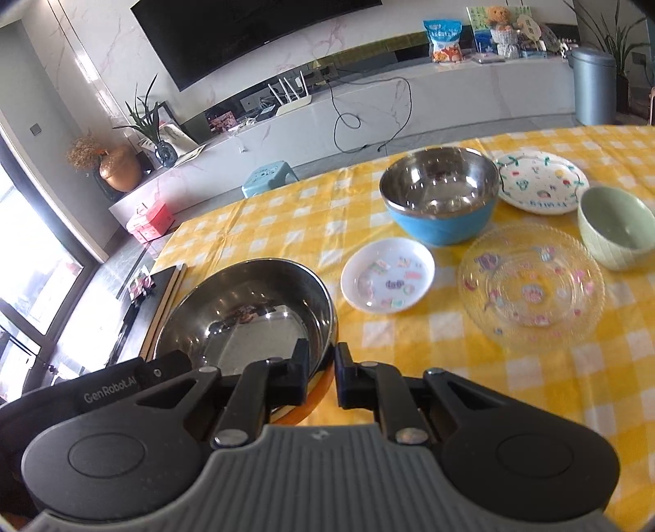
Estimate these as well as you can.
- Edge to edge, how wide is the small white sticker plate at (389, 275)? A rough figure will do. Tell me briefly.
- 10cm
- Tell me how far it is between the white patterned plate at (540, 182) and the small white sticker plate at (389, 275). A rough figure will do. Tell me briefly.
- 24cm
